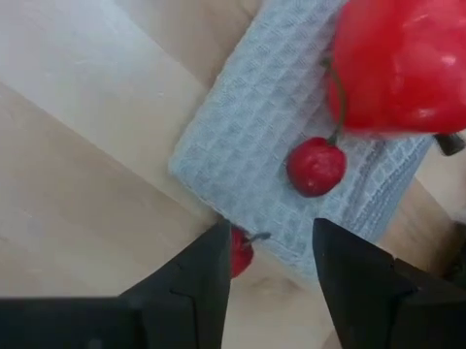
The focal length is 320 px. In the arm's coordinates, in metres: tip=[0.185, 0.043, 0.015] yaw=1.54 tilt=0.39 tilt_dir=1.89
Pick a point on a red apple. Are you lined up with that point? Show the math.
Red apple: at (421, 63)
Where the gripper would land: (253, 214)
Error right in the image ≈ 0.040 m
Error up in the image ≈ 0.055 m
Image right, in the arm's axes = (cos(yaw), sin(yaw)) = (cos(1.54), sin(1.54)) = (0.031, 1.000)
Image up, in the arm's axes = (-sin(yaw), cos(yaw)) = (-1.000, 0.031)
Move = error right × image right + error up × image up = 0.040 × (0.031, 1.000) + 0.055 × (-1.000, 0.031) = (-0.054, 0.042) m
Goal = tip + move = (0.185, 0.043) + (-0.054, 0.042) = (0.131, 0.085) m
Distance to move = √((-0.054)² + 0.042²) = 0.068 m
Lined up (within 0.02 m)? 0.068 ≥ 0.02, so no
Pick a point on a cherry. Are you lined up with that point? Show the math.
Cherry: at (316, 167)
Where the gripper would land: (253, 214)
Error right in the image ≈ 0.019 m
Error up in the image ≈ 0.021 m
Image right, in the arm's axes = (cos(yaw), sin(yaw)) = (cos(1.54), sin(1.54)) = (0.031, 1.000)
Image up, in the arm's axes = (-sin(yaw), cos(yaw)) = (-1.000, 0.031)
Move = error right × image right + error up × image up = 0.019 × (0.031, 1.000) + 0.021 × (-1.000, 0.031) = (-0.020, 0.020) m
Goal = tip + move = (0.185, 0.043) + (-0.020, 0.020) = (0.165, 0.063) m
Distance to move = √((-0.020)² + 0.020²) = 0.028 m
Lined up (within 0.02 m)? 0.028 ≥ 0.02, so no
